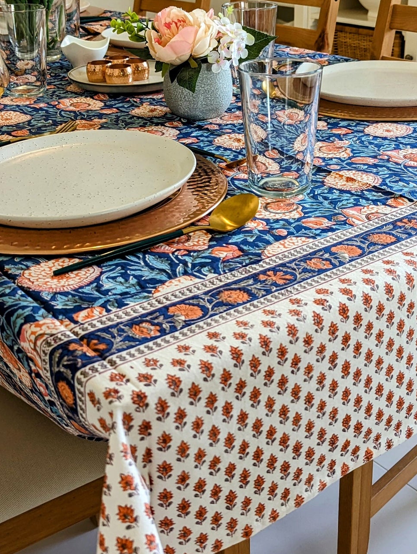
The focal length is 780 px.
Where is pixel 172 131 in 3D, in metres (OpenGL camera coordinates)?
(-0.05, 0.22, -1.16)

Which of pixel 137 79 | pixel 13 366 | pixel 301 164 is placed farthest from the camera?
pixel 137 79

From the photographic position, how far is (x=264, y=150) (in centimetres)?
89

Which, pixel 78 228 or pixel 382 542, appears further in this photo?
pixel 382 542

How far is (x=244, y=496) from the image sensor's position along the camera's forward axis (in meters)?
0.71

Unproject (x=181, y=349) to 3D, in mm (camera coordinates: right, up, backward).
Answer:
(-21, -56, -631)

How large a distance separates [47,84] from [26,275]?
0.80 m

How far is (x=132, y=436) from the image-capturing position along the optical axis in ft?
1.98

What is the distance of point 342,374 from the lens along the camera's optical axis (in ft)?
2.35

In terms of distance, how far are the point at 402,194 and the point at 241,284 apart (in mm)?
284

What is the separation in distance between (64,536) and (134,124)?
751mm

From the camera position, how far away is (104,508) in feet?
1.97

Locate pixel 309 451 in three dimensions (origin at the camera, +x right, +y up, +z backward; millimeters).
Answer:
(93, -157, -738)

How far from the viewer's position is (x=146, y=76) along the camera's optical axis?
139 centimetres

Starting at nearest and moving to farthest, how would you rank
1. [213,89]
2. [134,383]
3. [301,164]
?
[134,383] → [301,164] → [213,89]

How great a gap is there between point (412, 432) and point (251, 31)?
0.70 meters

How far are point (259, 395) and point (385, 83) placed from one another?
809mm

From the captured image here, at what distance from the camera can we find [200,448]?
25.7 inches

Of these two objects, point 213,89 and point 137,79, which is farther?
point 137,79

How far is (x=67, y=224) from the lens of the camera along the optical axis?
817mm

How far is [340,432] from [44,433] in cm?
40

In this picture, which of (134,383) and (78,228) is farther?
(78,228)

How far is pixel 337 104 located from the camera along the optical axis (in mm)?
1227
